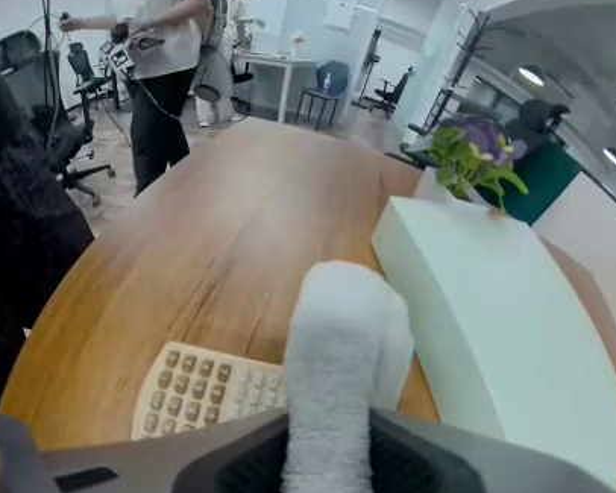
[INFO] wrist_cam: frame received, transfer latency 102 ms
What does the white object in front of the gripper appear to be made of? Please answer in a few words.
Soft, fluffy fabric
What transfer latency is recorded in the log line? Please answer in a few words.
102 ms
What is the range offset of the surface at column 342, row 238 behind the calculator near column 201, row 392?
0.132 meters
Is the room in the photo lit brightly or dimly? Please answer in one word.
Brightly
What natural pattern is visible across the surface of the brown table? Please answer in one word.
Grain
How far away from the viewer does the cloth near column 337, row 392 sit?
0.080 meters
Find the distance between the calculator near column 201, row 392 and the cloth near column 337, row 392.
0.083 meters
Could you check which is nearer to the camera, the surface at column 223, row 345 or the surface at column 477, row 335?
The surface at column 477, row 335
